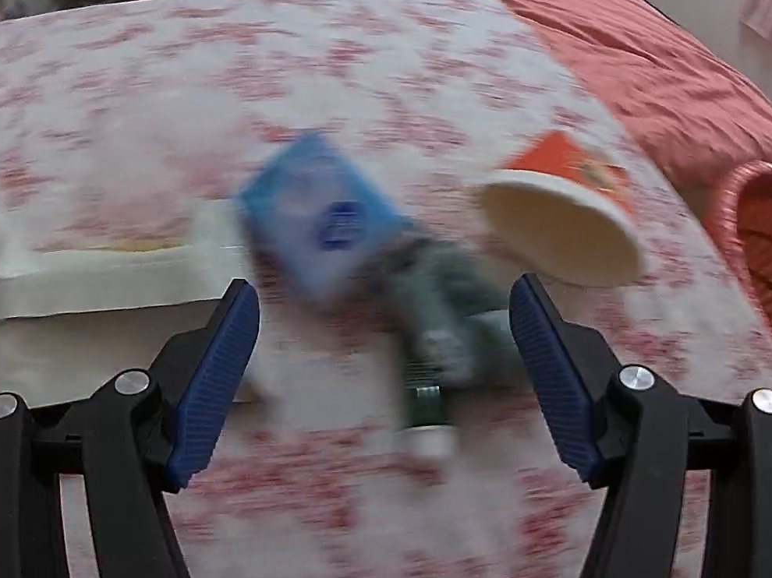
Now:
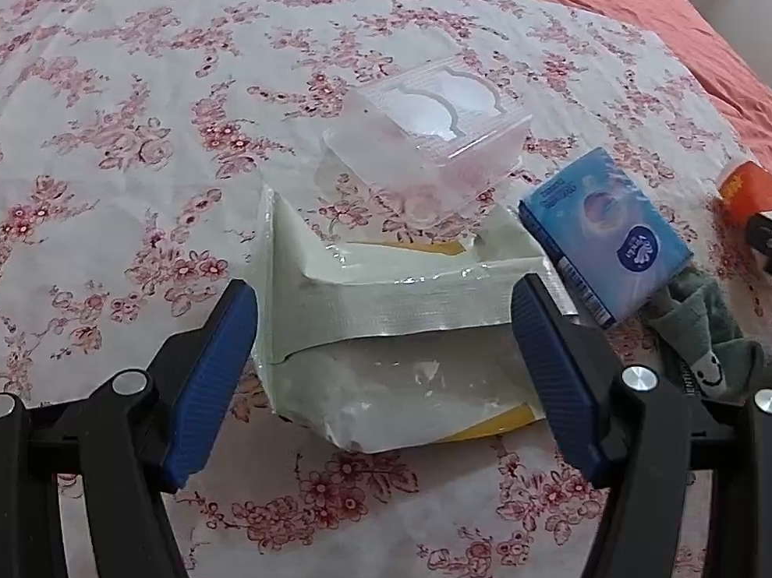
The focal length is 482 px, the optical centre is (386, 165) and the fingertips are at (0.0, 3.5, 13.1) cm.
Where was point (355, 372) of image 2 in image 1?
[16, 347]
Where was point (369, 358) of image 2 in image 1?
[30, 335]
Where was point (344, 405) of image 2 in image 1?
[14, 372]
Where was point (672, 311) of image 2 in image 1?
[391, 287]
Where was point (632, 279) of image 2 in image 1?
[330, 257]
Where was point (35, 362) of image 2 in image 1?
out of view
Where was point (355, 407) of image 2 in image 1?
[24, 374]
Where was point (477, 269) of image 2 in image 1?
[130, 260]
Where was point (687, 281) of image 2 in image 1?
[422, 254]
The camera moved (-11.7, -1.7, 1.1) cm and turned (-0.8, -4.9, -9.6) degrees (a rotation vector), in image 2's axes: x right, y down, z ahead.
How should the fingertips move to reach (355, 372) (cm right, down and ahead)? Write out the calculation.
Match in image 1: (16, 347)
Lens distortion: too large to triangulate
Estimated depth ≈ 12.4 cm
Right of the camera ≈ -0.8 cm
Down from the camera ≈ 5.7 cm
Offset = (right, down, depth) - fingertips = (-0.8, 5.7, 12.4) - (0.0, 3.5, 13.1) = (-0.8, 2.2, -0.7) cm
Between the fingers? no
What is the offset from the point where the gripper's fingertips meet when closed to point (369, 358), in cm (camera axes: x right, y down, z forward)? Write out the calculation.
Match in image 1: (30, 335)
Lens distortion: too large to triangulate
Estimated depth ≈ 12.7 cm
Right of the camera ≈ -0.5 cm
Down from the camera ≈ 5.4 cm
Offset = (right, down, depth) - fingertips = (-0.5, 5.4, 12.7) - (0.0, 3.5, 13.1) = (-0.5, 1.9, -0.4) cm
Between the fingers? maybe
